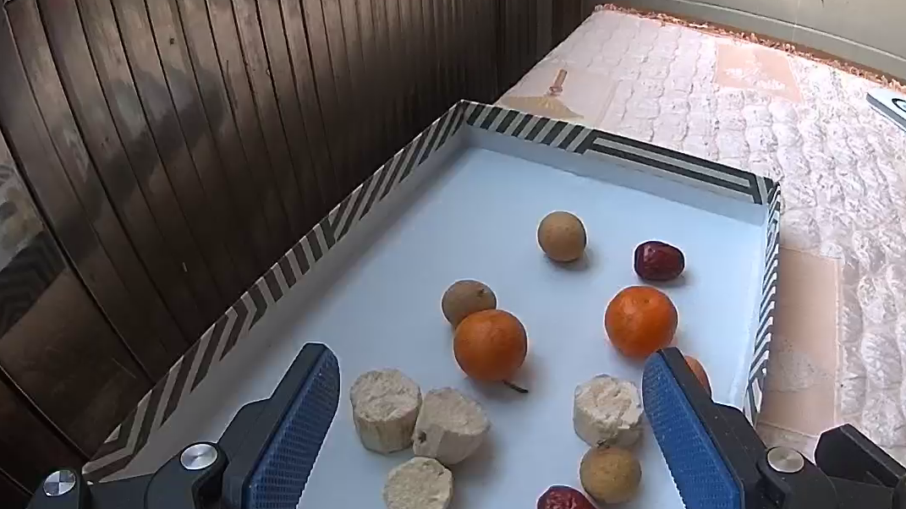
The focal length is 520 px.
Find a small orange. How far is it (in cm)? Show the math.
Location: (639, 319)
Edge pixels: (608, 337), (672, 302)
Size in the image = √((672 − 608)² + (337 − 302)²) = 73 px
Physical size ≈ 3.3 cm
Depth = focal length × physical size ÷ size in the image = 520 × 3.3 ÷ 73 = 23.5 cm
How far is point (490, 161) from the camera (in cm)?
36.3
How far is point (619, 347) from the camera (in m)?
0.23
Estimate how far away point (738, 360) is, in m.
0.23
